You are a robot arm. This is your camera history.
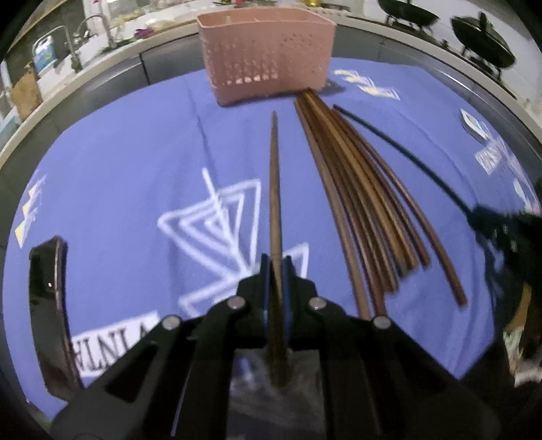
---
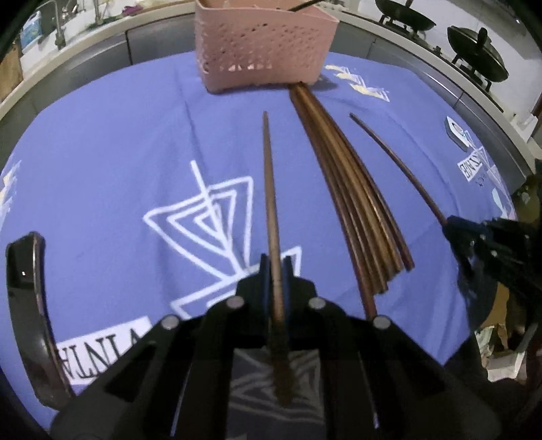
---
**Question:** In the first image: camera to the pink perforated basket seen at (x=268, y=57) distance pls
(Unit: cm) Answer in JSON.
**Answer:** {"result_cm": 18.6}

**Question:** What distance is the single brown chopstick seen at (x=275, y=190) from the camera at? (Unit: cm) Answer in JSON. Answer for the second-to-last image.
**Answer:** {"result_cm": 15.3}

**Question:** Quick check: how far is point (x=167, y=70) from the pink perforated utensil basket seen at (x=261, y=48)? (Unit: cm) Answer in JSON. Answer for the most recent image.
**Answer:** {"result_cm": 17.0}

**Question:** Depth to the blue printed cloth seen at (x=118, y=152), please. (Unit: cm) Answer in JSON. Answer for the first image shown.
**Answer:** {"result_cm": 18.5}

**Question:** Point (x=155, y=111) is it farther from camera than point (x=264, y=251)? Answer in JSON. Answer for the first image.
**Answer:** {"result": true}

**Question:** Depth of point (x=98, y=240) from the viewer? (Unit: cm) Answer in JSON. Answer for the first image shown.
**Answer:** {"result_cm": 12.8}

